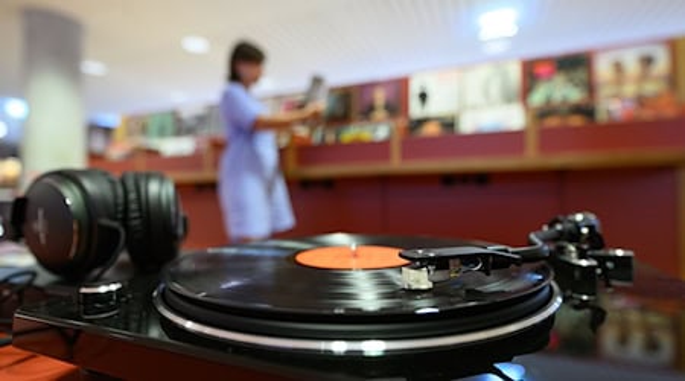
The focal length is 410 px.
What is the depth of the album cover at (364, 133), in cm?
227.9
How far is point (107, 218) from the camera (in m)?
0.524
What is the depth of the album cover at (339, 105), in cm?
234.2
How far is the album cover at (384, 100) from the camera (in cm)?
230.3
